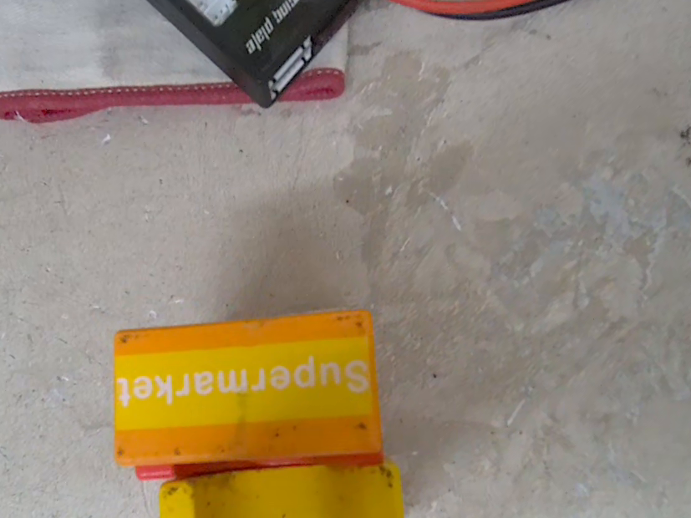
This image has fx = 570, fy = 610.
How much does the topmost orange block near (256, 391) measure along its longest side in cm?
5.7 centimeters

